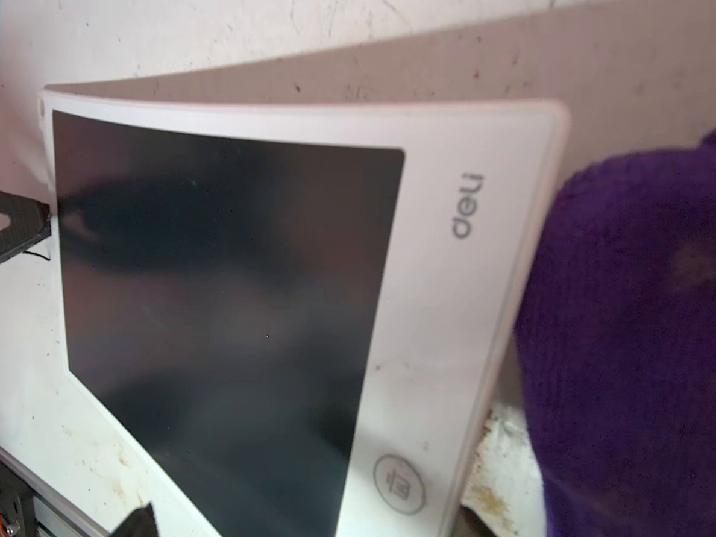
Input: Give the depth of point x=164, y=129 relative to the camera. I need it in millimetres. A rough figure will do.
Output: Around 141 mm.
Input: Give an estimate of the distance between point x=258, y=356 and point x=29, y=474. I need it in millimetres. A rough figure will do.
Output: Around 318 mm.
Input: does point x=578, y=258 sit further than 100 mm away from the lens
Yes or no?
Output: No.
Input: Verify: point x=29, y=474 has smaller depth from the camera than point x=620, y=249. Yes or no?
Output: No.
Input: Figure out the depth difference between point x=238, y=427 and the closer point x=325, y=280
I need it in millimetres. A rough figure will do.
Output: Around 33 mm.
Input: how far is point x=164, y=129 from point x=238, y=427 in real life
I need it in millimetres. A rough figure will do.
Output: Around 104 mm.
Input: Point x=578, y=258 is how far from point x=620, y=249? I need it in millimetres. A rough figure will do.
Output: Around 6 mm.
